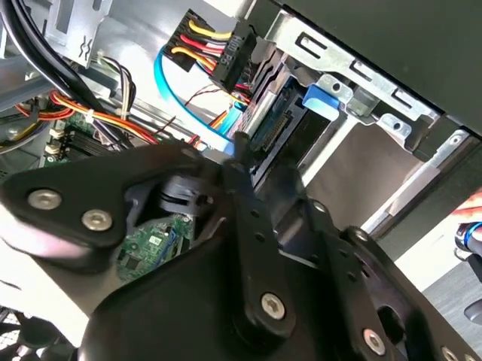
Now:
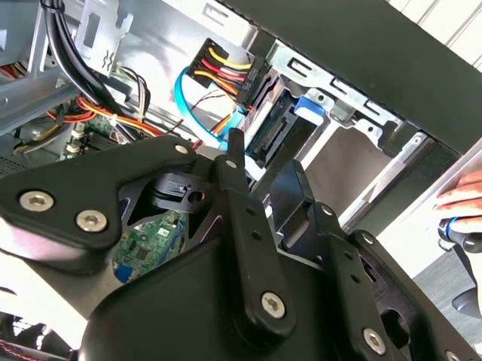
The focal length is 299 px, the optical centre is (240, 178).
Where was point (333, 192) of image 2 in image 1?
[345, 201]
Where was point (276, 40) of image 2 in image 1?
[281, 10]
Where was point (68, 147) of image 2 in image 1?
[47, 147]
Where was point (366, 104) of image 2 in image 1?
[394, 94]
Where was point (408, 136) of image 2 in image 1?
[445, 134]
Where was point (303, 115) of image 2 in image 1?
[313, 108]
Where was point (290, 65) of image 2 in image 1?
[299, 43]
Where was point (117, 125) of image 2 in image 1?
[96, 123]
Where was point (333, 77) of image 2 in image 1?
[354, 58]
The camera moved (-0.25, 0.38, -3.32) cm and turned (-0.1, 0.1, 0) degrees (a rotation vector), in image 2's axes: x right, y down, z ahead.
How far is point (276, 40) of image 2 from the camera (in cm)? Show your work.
In image 1: (281, 10)
Lens distortion: small
Corrected for the turn = (281, 10) rotated by (0.1, -0.1, 0) degrees = (281, 9)
Shift in y = 9 - 40 = -31 px
Pixels from centre = 9 - 178 = -169 px
Depth = (focal length * move down - pixels from centre * move ahead) / shift = (299 * 0.38 - (-169) * (-3.32)) / (-31) = (113.62 - 561.08) / (-31) = -447.46 / (-31) = 14.4 cm
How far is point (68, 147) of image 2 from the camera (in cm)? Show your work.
In image 1: (47, 147)
Lens distortion: small
Corrected for the turn = (47, 147) rotated by (0.1, -0.1, 0) degrees = (46, 146)
Shift in x = 46 - 68 = -22 px
Pixels from centre = 46 - 240 = -194 px
Depth = (focal length * move right - pixels from centre * move ahead) / shift = (299 * (-0.25) - (-194) * (-3.32)) / (-22) = (-74.75 - 644.08) / (-22) = -718.83 / (-22) = 32.7 cm
